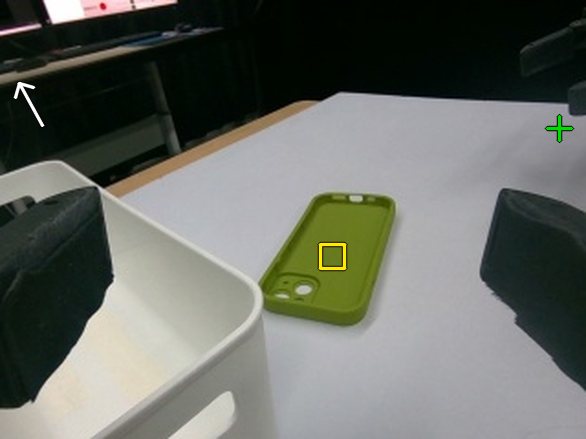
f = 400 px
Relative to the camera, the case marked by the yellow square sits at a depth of 0.320 meters.
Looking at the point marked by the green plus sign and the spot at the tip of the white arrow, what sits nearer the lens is the point marked by the green plus sign.
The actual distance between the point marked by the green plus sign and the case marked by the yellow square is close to 0.351 meters.
